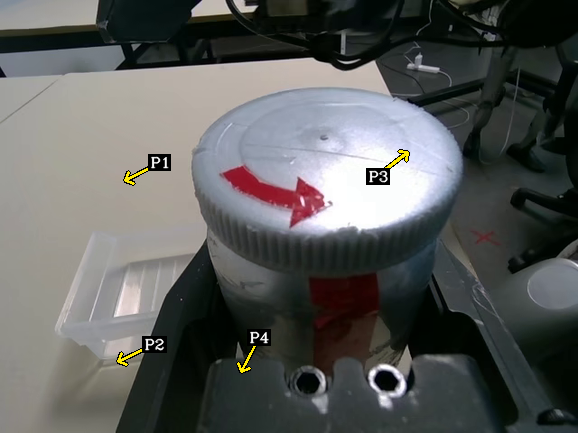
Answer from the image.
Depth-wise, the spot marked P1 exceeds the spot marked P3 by 303mm.
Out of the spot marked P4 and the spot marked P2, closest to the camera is the spot marked P4.
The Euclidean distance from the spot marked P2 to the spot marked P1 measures 213mm.
